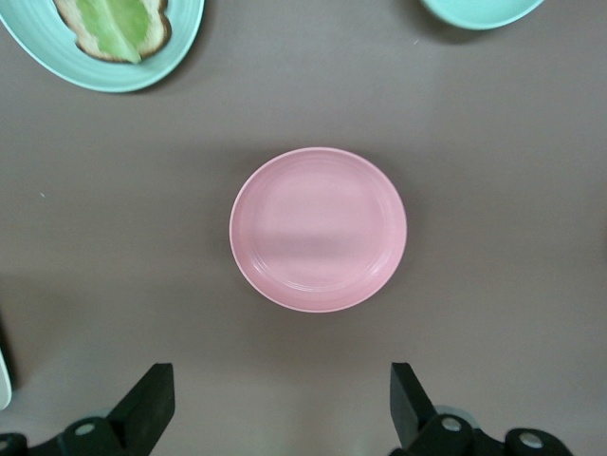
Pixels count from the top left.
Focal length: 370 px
Input: Does the camera see the surface at [84, 340] at a greater distance than the surface at [383, 105]? Return a boolean.
Output: True
Input: Figure out whether the surface at [398, 29] or the surface at [56, 431] is nearer the camera. Answer in a sentence.
Output: The surface at [398, 29] is closer to the camera.
Input: How far off is the surface at [15, 73] from whoever took this picture, in inches? Answer in a sentence.
Output: It's 14.9 inches away.
Input: What distance is the surface at [205, 157] from the camera at, in inches? Tell me briefly.
Output: Approximately 16.1 inches.
